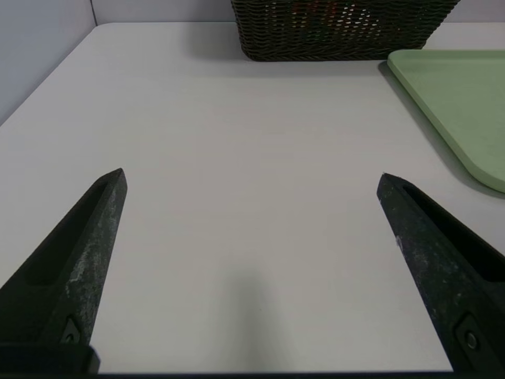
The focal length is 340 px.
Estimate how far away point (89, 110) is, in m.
0.362
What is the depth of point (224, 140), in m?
0.316
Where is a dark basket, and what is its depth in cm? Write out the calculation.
Location: (291, 29)
Opposite edges: (239, 30), (434, 30)
Size in the image = 434 - 239 = 195 px
Actual size ≈ 24.0 cm
Distance from the camera = focal length × actual size / size in the image = 340 × 24.0 / 195 = 41.8 cm
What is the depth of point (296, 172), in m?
0.279
